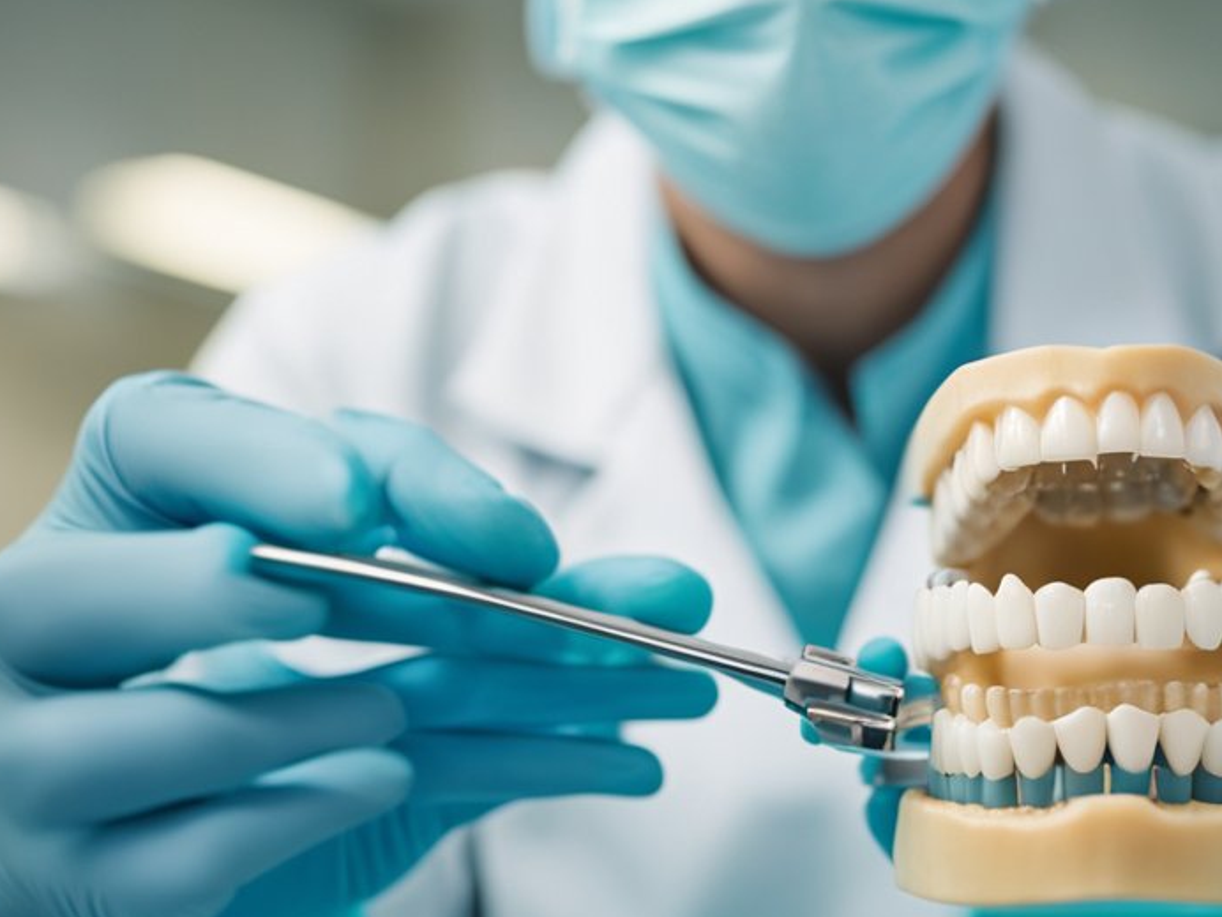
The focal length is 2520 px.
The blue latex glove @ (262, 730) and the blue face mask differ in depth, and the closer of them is the blue latex glove.
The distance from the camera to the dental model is four hundred fifty-seven millimetres.
